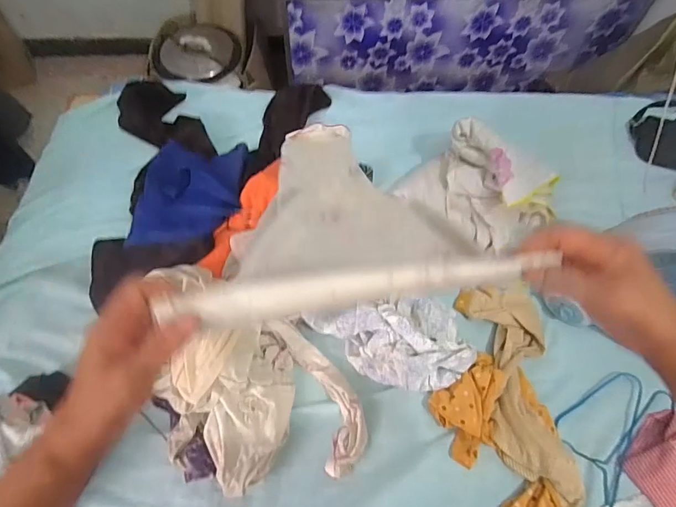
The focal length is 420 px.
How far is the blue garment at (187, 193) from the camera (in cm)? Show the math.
Edge pixels: (132, 207), (239, 207)
Real size ≈ 24.3 cm
Size in pixels = 239 - 132 = 107 px
Distance = focal length * real size / size in pixels = 420 * 24.3 / 107 = 95.4 cm
